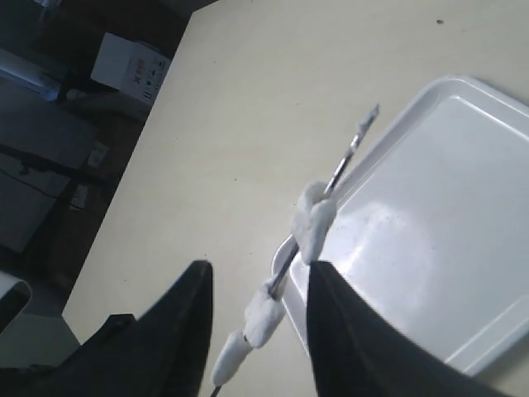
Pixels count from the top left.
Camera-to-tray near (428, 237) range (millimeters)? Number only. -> 318
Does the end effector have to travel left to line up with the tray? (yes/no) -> no
